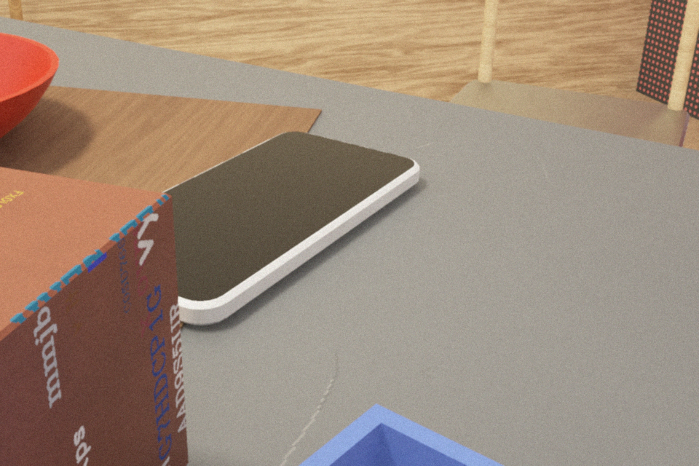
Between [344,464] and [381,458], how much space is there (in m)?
0.014

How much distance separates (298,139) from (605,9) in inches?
119.94

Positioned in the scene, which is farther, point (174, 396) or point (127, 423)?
point (174, 396)

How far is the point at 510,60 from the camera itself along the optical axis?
10.314 ft

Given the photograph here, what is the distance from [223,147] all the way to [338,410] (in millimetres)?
191

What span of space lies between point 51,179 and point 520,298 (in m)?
0.162

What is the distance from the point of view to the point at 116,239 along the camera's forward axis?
0.558 feet

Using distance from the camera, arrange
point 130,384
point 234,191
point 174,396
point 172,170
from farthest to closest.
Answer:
point 172,170
point 234,191
point 174,396
point 130,384

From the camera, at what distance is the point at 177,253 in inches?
11.79

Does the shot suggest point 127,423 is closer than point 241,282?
Yes

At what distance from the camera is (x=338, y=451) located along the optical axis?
0.183m

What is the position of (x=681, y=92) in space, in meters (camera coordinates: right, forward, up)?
(0.633, 1.760, 0.269)

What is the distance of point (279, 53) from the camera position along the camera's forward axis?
2809mm

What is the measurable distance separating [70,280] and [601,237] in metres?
0.231

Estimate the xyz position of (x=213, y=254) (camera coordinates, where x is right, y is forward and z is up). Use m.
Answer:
(-0.044, 0.299, -0.007)

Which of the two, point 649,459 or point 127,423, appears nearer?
point 127,423

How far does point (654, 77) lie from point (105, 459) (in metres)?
3.387

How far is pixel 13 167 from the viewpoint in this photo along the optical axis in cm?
38.0

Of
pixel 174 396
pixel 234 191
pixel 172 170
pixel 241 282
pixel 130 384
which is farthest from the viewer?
pixel 172 170

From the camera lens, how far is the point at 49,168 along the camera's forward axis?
0.380m

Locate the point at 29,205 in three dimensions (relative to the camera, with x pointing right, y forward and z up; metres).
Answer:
(-0.063, 0.181, 0.005)

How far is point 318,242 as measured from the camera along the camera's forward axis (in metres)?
0.315

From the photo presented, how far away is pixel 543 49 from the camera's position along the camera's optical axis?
3.178 meters
